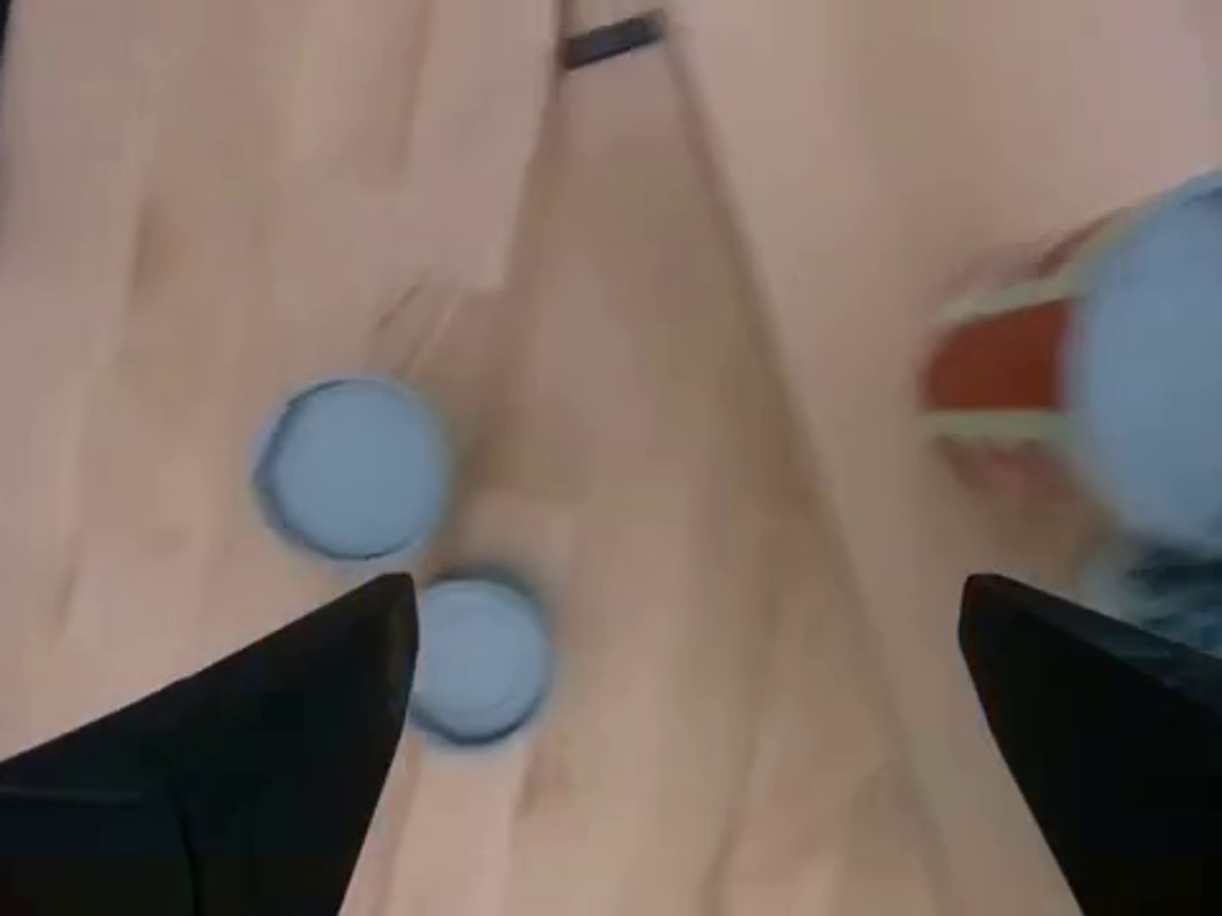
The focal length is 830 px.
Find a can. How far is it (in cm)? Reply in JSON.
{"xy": [1177, 363], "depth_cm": 14.2}
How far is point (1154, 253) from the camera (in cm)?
13.9
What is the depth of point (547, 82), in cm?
32.1
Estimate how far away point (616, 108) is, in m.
0.32
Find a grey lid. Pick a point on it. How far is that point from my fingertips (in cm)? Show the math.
Where the fingertips would meet: pixel (705, 602), depth: about 10.9 cm
Grey lid: pixel (355, 458), depth: about 27.3 cm
Forward = object depth - fingertip depth = 27.3 - 10.9 = 16.4 cm
Right of the fingertips: about -9.9 cm
Down from the fingertips: about -2.0 cm
Total distance = sqrt(forward^2 + right^2 + down^2) = sqrt(16.4^2 + (-9.9)^2 + (-2.0)^2) = 19.3 cm
